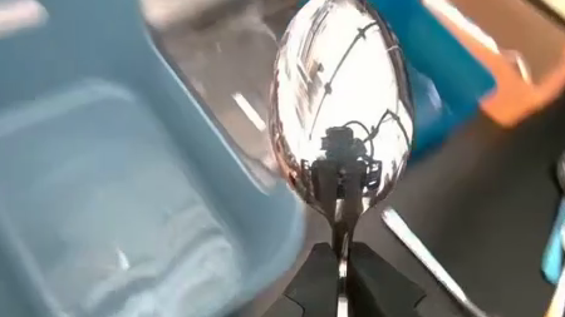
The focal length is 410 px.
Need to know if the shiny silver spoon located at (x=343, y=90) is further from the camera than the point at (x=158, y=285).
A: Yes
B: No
B: No

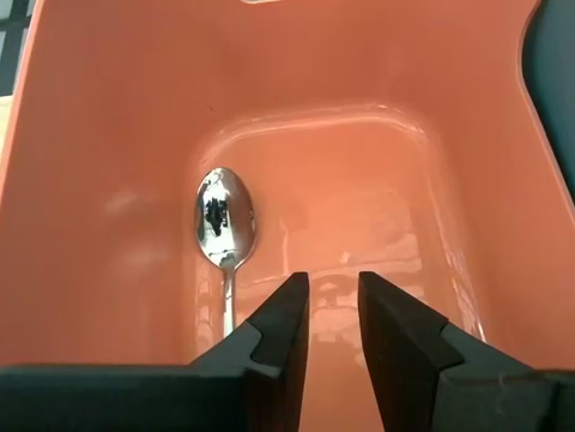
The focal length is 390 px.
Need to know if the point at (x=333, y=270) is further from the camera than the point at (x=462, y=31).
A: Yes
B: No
A: Yes

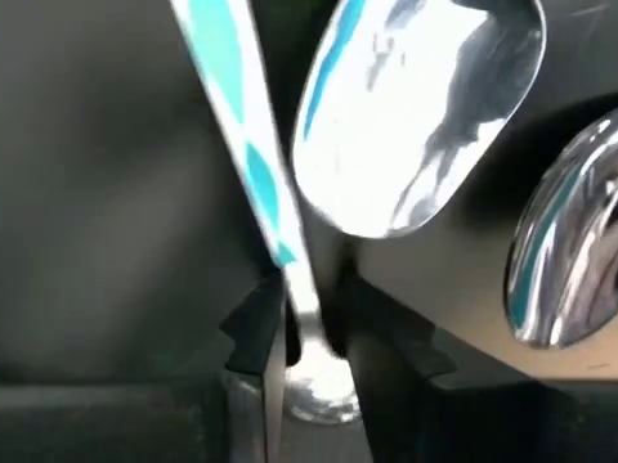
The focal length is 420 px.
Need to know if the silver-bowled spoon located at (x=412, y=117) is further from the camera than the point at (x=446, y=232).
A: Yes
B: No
B: No

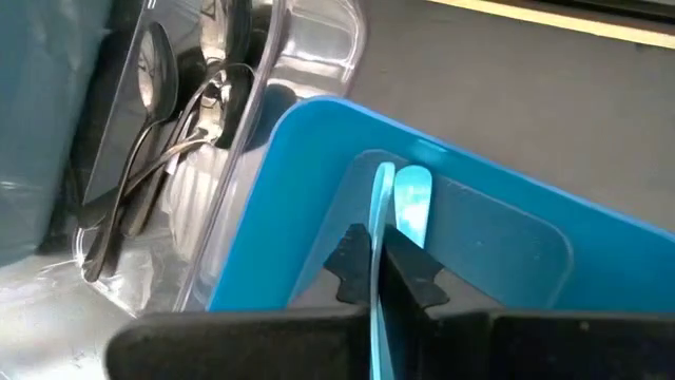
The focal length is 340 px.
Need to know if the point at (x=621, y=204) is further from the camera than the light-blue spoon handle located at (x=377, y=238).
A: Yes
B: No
A: Yes

